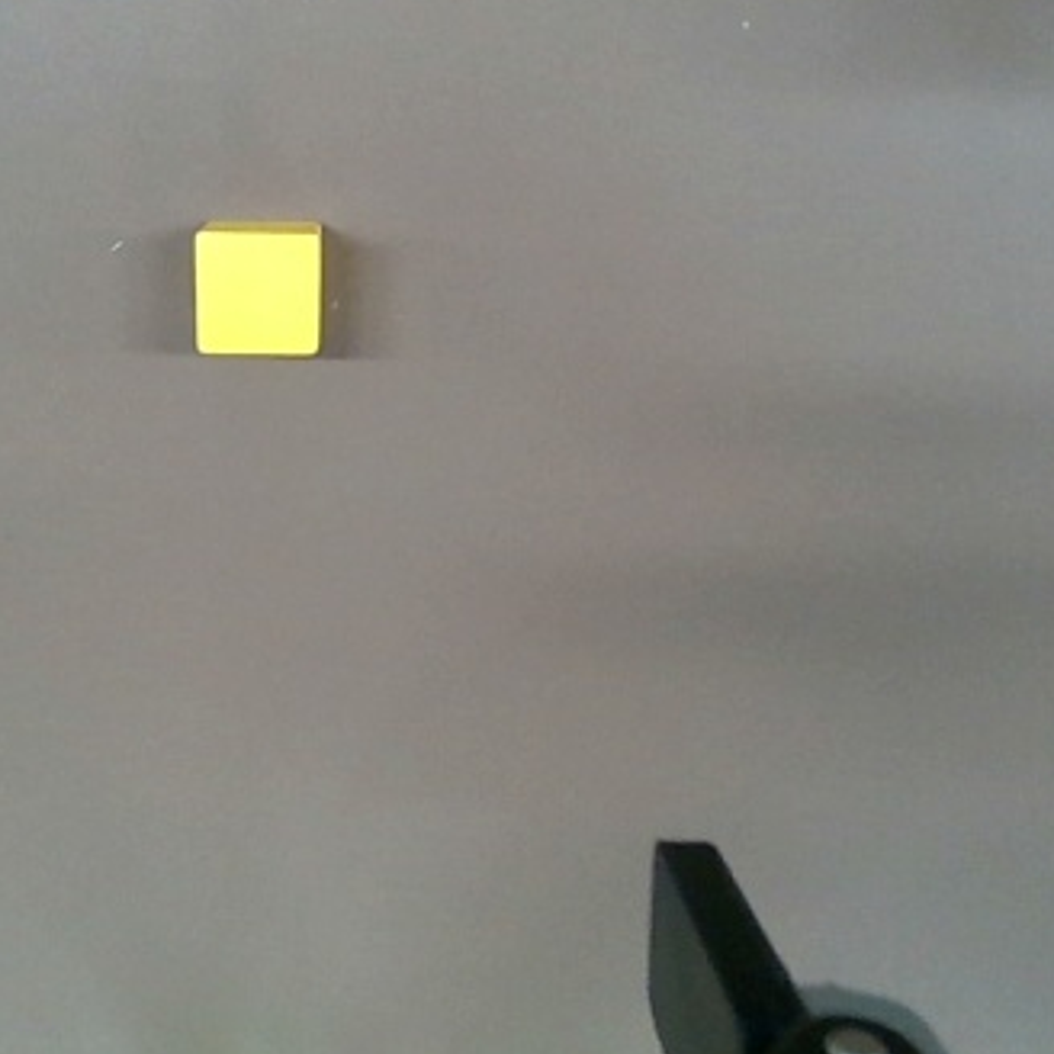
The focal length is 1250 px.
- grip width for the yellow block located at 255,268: 0.050 meters
